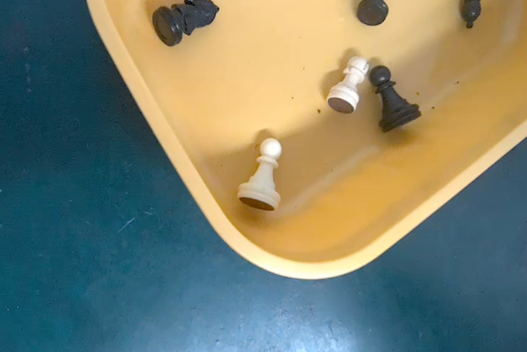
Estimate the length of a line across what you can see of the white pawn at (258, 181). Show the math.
Actual span: about 3.2 cm
Edge pixels: (258, 208), (260, 143)
Span in pixels = sqrt((260 - 258)^2 + (208 - 143)^2) = 65 px
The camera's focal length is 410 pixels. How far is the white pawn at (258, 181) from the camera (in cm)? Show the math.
Depth = focal length * actual span / span in pixels = 410 * 3.2 / 65 = 20.2 cm
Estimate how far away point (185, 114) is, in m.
0.201
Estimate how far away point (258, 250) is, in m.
0.144
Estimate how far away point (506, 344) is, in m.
0.238
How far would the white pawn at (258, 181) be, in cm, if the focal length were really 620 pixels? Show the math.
Depth = focal length * actual span / span in pixels = 620 * 3.2 / 65 = 30.5 cm
